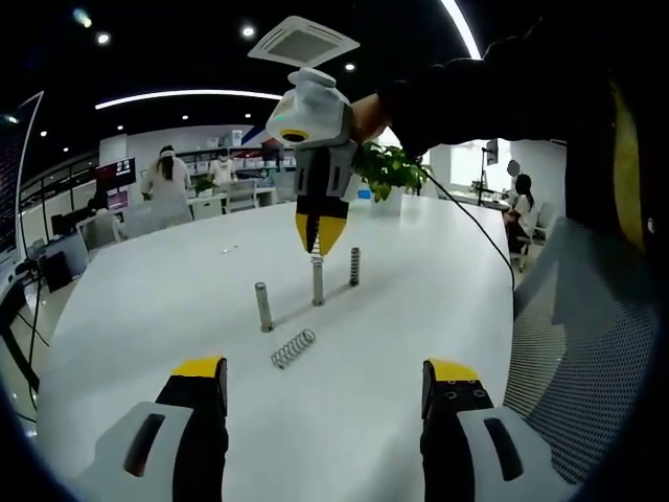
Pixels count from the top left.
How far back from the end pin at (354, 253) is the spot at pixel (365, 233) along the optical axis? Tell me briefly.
30.9 cm behind.
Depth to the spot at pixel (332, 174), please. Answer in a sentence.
The camera is 22.8 cm from the spot at pixel (332, 174).
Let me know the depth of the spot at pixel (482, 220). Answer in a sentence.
It's about 91.9 cm away.
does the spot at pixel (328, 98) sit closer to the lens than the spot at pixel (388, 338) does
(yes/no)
yes
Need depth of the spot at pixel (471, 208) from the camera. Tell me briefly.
Somewhere near 130.1 cm.
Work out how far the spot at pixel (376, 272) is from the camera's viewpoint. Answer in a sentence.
I'd estimate 38.5 cm.
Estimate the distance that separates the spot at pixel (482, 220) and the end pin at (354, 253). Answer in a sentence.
The distance is about 96.9 cm.
